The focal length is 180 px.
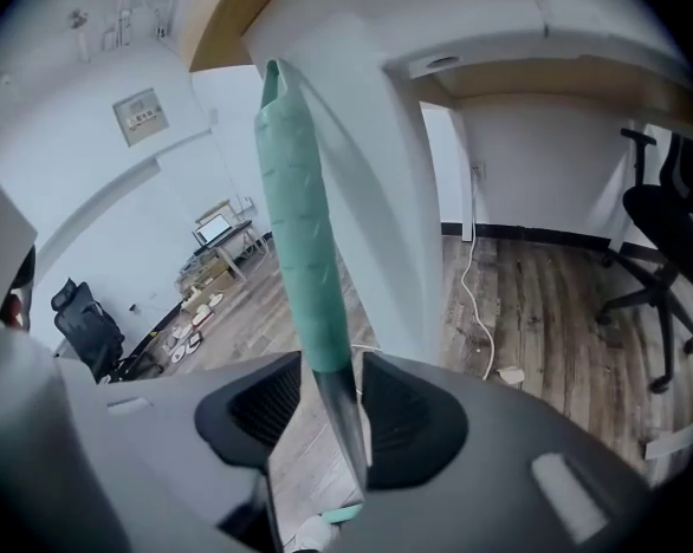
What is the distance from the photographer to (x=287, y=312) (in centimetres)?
98.5

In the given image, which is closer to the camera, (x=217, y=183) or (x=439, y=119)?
(x=439, y=119)

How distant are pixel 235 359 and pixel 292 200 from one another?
107.2cm

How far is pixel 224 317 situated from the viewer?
115.6cm

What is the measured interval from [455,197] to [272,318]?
122.9cm

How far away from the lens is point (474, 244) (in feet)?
2.868

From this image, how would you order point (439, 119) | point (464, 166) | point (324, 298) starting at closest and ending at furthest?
point (324, 298) < point (439, 119) < point (464, 166)

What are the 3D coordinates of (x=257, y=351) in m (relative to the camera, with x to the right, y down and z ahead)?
(-0.459, 0.398, 0.836)

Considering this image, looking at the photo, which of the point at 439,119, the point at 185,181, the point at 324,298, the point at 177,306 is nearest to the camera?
the point at 324,298

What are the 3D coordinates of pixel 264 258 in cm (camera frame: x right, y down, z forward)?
(-82.1, -18.0, 167.7)

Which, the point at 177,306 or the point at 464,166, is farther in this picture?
the point at 177,306

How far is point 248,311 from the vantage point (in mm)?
1116

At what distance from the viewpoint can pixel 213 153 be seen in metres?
1.396

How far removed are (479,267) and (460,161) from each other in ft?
1.695

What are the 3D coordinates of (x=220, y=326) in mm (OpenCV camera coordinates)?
(-890, 371, 1088)

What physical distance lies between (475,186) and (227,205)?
2003mm

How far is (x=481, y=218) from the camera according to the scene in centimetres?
83.0

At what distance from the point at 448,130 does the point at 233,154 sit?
1.947 metres

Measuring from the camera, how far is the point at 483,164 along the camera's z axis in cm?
65.4

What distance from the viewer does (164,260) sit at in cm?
133.5

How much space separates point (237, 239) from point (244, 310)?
1.099 metres

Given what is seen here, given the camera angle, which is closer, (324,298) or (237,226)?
(324,298)

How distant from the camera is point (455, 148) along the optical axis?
26.41 inches
